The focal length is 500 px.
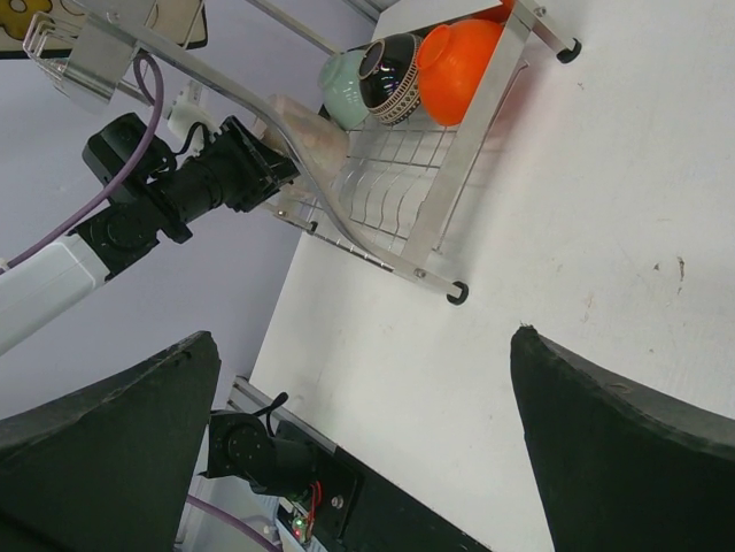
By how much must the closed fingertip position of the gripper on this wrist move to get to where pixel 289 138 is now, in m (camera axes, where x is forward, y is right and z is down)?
(0.216, -0.056, -0.120)

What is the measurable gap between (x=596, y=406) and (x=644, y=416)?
0.012 m

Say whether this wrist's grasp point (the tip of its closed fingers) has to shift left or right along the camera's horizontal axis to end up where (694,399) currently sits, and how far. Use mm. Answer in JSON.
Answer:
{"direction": "right", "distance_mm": 201}

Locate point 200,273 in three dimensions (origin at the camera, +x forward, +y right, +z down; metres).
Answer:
(0.809, -0.273, -0.005)

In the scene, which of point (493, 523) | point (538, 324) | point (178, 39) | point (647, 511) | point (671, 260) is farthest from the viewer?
point (178, 39)

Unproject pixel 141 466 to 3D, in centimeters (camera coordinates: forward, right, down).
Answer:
(9.8, -4.5, 3.8)

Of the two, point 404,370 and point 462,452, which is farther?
point 404,370

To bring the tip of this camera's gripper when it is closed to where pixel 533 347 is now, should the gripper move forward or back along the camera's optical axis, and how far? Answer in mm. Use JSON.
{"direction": "back", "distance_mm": 20}

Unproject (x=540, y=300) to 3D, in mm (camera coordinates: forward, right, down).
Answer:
(415, 145, 21)

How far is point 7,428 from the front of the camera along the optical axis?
78 millimetres

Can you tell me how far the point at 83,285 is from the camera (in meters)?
0.437

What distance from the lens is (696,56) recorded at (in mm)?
378

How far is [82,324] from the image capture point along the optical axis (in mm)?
721

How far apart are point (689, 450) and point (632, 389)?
0.102 ft

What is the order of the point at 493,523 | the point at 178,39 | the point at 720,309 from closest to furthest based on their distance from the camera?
1. the point at 720,309
2. the point at 493,523
3. the point at 178,39

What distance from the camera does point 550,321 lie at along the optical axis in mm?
400

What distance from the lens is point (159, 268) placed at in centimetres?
77.3

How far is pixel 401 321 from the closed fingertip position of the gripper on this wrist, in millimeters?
404

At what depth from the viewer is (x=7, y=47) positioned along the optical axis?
1.243ft

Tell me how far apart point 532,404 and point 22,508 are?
0.110 meters

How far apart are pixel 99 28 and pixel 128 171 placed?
0.181 metres

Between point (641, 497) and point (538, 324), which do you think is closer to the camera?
point (641, 497)

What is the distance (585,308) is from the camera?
379mm

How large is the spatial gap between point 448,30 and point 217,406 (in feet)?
2.214

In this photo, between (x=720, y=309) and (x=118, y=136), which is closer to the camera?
(x=720, y=309)

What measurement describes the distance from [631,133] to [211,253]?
634 millimetres

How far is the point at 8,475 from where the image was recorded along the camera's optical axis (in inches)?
2.45
